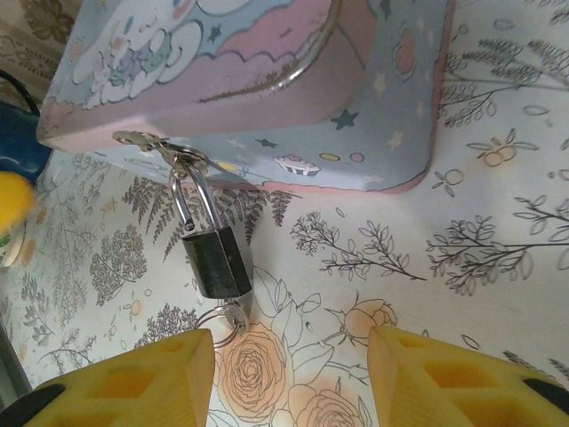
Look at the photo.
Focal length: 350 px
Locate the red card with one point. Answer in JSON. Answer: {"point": null}
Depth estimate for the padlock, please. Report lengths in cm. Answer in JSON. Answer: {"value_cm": 13.8}
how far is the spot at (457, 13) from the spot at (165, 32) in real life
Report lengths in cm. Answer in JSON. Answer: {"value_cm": 10.9}
